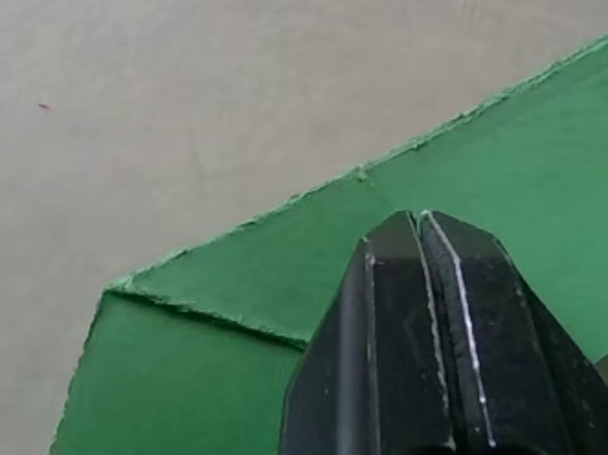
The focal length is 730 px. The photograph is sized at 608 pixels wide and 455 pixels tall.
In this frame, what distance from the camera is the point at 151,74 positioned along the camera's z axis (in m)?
0.123

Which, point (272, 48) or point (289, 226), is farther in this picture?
point (272, 48)

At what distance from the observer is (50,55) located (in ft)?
0.411

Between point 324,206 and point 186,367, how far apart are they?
1.21 inches

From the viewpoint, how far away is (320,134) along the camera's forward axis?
0.118 m

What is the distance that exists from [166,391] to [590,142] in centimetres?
7.5

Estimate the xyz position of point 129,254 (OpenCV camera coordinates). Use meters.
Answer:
(-0.025, 0.004, 0.108)

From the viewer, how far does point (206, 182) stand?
11.4 cm

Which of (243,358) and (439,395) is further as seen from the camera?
(243,358)

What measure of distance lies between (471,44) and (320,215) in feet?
0.151

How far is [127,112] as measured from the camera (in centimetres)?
12.0

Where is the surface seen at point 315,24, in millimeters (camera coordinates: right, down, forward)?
(2, -37, 129)

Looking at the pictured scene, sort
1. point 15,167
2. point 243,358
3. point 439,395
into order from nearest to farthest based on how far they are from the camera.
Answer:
point 439,395
point 243,358
point 15,167

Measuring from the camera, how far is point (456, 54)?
12.6 centimetres

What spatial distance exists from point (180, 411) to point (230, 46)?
0.212 feet

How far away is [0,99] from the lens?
0.121 metres

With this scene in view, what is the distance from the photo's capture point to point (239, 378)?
0.093m

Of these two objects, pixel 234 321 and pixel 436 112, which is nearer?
pixel 234 321

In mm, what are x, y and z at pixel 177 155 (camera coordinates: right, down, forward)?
(-20, -12, 116)

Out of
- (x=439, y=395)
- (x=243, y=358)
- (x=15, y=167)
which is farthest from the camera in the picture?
(x=15, y=167)

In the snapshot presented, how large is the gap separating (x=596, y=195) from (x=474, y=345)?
0.055 metres

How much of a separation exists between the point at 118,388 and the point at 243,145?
0.141 ft

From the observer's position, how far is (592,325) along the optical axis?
0.099 meters
